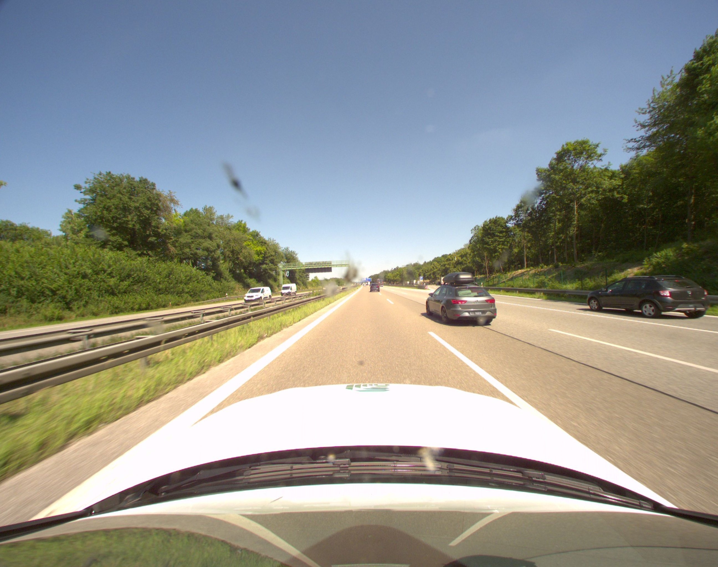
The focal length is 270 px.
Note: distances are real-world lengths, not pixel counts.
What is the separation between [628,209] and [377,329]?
50.4 m

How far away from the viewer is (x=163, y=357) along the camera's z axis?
549cm

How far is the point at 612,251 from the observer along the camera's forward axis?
41367mm

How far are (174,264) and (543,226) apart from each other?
61.6 meters

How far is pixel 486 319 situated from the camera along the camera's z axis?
778 centimetres

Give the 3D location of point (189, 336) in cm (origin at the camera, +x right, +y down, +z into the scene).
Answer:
(-355, 109, 546)

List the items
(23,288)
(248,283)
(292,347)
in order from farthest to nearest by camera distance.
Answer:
(248,283) → (23,288) → (292,347)

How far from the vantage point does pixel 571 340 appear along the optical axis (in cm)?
697

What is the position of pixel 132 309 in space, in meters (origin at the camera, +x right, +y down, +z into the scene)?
(-24.90, 2.87, 28.87)

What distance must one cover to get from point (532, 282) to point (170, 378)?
1421 inches

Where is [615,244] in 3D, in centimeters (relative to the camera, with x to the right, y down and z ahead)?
(3815, -564, 4067)

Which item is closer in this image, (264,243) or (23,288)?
(23,288)

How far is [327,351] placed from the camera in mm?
6260

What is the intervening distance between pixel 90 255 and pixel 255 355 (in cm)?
3764

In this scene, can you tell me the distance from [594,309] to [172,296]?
43.2 meters

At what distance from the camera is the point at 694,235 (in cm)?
2399

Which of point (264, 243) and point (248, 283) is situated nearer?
point (248, 283)

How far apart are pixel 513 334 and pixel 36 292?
33515mm

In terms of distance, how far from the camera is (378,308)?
17377mm

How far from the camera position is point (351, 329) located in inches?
367

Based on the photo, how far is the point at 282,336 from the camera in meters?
8.27

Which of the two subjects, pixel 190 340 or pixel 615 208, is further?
pixel 615 208

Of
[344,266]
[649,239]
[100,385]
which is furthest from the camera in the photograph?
[344,266]
